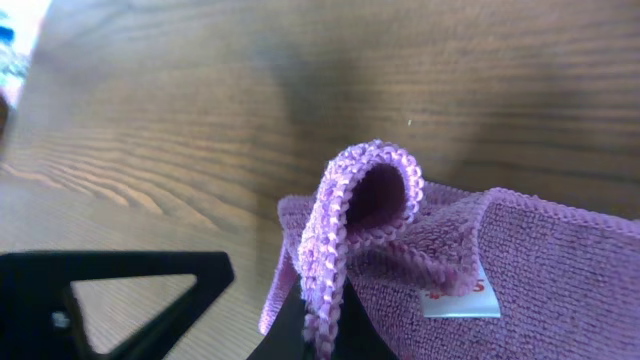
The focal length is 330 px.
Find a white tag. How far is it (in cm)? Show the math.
Position in the image: (474, 305)
Opposite edges: (429, 317), (492, 289)
Size in the image = sqrt((492 - 429)^2 + (317 - 289)^2) = 69 px
True size: about 3.0 cm
Depth = focal length * true size / size in the image = 330 * 3.0 / 69 = 14.3 cm
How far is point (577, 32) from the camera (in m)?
0.151
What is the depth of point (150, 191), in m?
0.304
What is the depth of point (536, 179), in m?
0.148
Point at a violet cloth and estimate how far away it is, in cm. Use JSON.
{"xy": [367, 219], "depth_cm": 10.5}
